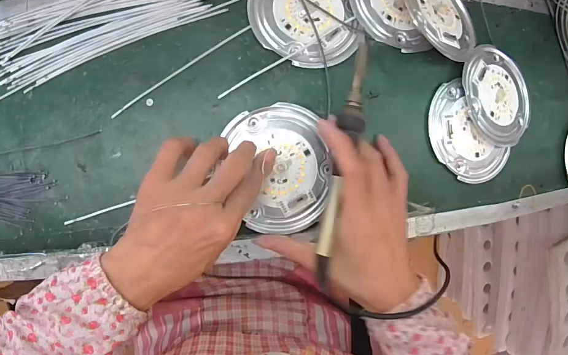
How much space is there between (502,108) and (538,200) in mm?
117

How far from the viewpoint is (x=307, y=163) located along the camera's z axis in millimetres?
317

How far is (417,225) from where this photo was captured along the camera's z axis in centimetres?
33.8

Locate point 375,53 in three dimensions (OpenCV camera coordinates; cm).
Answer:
(8.5, -11.6, 33.0)

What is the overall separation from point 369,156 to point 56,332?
268 mm

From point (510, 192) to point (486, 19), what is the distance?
7.50 inches

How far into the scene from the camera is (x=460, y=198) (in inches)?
13.56

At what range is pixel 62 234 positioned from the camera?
0.287 meters

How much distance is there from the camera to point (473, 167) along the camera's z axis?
1.137 ft

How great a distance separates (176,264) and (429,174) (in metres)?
0.240

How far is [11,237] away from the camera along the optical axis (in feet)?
0.914

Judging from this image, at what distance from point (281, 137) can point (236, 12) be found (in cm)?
11.9

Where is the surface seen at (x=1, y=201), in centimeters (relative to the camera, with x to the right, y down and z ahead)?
(-25.8, 2.1, 27.4)

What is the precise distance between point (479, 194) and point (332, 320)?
208mm

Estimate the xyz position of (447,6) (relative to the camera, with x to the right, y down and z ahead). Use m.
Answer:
(0.163, -0.171, 0.324)

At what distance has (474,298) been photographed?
921 millimetres

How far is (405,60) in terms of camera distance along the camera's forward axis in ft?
1.106

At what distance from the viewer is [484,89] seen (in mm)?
337
